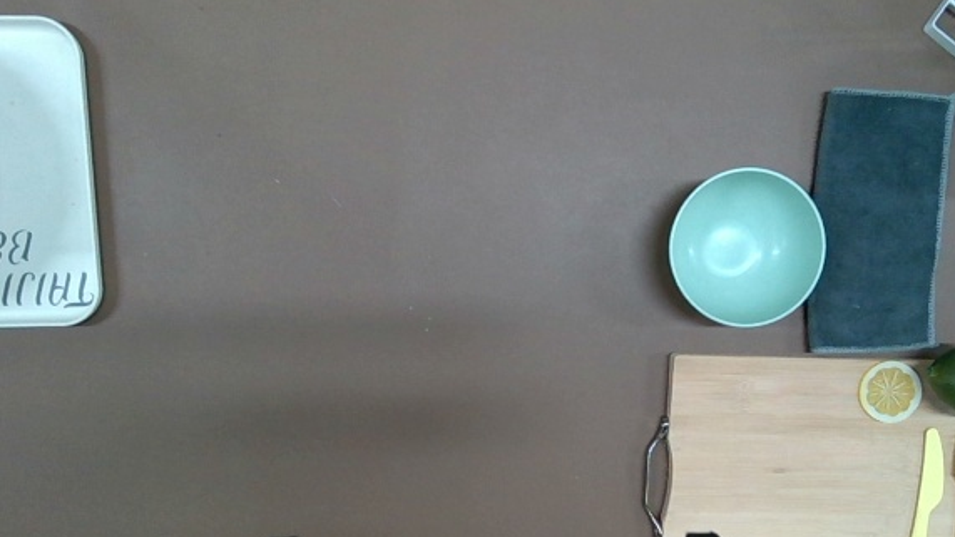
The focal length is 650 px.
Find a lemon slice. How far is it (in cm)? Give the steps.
Position in the image: (890, 388)
Edges: (858, 391), (920, 391)
Span in pixels = 920 − 858 = 62 px
Real span ≈ 5.8 cm
Depth = focal length × real span / span in pixels = 650 × 5.8 / 62 = 60.8 cm
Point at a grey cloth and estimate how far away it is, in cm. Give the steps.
Position in the image: (887, 139)
Edges: (867, 351), (889, 93)
Span in pixels = √((889 − 867)² + (351 − 93)²) = 259 px
Real span ≈ 23.6 cm
Depth = focal length × real span / span in pixels = 650 × 23.6 / 259 = 59.2 cm
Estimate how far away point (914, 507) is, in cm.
61.0
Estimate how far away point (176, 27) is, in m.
0.560
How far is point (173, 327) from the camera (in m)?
0.582
